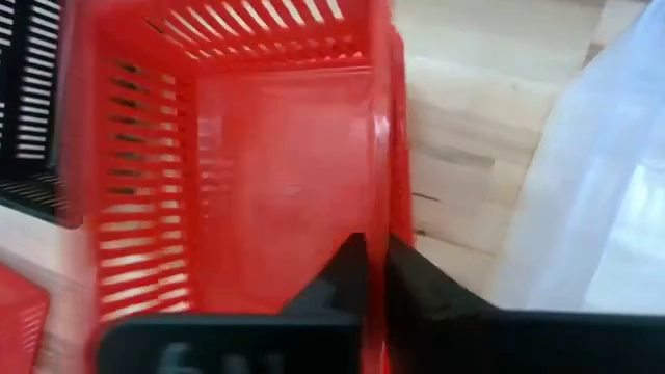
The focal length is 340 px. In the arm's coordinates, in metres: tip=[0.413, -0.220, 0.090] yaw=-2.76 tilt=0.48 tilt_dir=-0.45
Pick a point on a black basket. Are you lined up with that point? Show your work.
Black basket: pixel (31, 181)
Spot straight below the gripper: (406, 216)
Gap right in the picture ≈ -0.270 m
Gap up in the picture ≈ 0.021 m
Picture right, in the arm's axes = (cos(yaw), sin(yaw)) = (cos(-2.76), sin(-2.76)) = (-0.928, -0.372)
Picture up, in the arm's axes = (-sin(yaw), cos(yaw)) = (0.372, -0.928)
Move = gap right * picture right + gap up * picture up = -0.270 * (-0.928, -0.372) + 0.021 * (0.372, -0.928) = (0.258, 0.081) m
New position = tip + move = (0.413, -0.220) + (0.258, 0.081) = (0.671, -0.139) m
Distance to move = sqrt(0.258^2 + 0.081^2) = 0.270 m
Lined up (within 0.02 m)? 0.270 >= 0.02, so no
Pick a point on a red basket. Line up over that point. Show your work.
Red basket: pixel (232, 100)
Spot straight below the gripper: (406, 216)
Gap right in the picture ≈ -0.086 m
Gap up in the picture ≈ 0.065 m
Picture right, in the arm's axes = (cos(yaw), sin(yaw)) = (cos(-2.76), sin(-2.76)) = (-0.928, -0.372)
Picture up, in the arm's axes = (-sin(yaw), cos(yaw)) = (0.372, -0.928)
Move = gap right * picture right + gap up * picture up = -0.086 * (-0.928, -0.372) + 0.065 * (0.372, -0.928) = (0.104, -0.028) m
New position = tip + move = (0.413, -0.220) + (0.104, -0.028) = (0.517, -0.248) m
Distance to move = sqrt(0.104^2 + (-0.028)^2) = 0.108 m
Lined up to begin with (within 0.02 m)? 0.108 >= 0.02, so no
